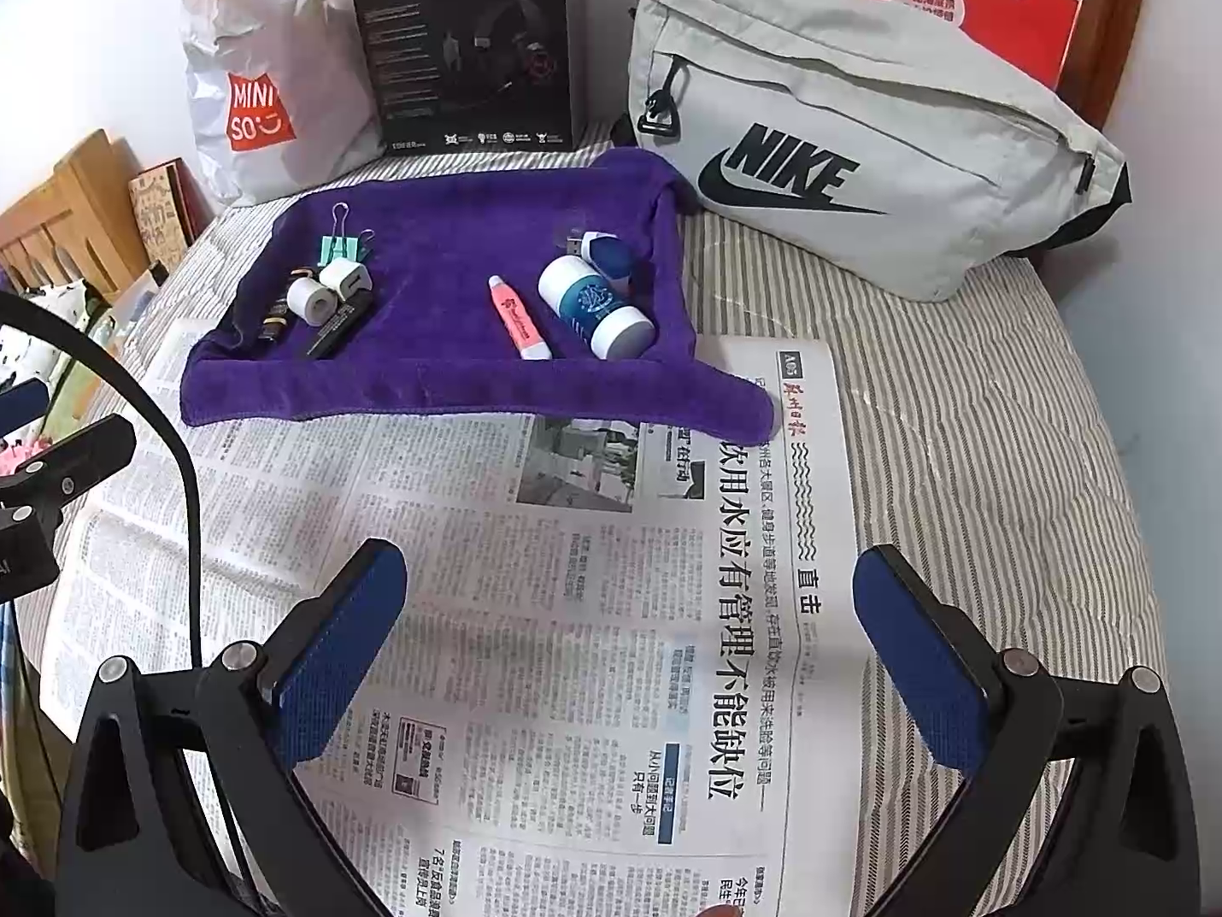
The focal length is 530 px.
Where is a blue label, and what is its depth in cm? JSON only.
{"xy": [589, 301], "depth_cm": 29.7}
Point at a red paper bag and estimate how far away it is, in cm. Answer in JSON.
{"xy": [1007, 31], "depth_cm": 29.5}
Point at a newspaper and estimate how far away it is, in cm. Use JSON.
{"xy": [608, 709], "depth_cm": 19.9}
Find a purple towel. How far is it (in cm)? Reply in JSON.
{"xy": [437, 335], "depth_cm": 32.8}
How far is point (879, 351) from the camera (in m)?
0.330
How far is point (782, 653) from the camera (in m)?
0.211
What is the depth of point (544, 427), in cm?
29.2
